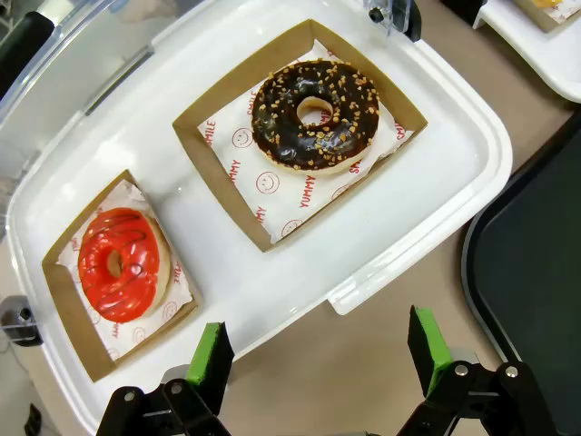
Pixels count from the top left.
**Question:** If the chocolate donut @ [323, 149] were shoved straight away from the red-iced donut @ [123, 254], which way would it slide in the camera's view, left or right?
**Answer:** right

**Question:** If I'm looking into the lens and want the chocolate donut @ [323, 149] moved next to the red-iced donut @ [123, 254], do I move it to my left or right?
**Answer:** right

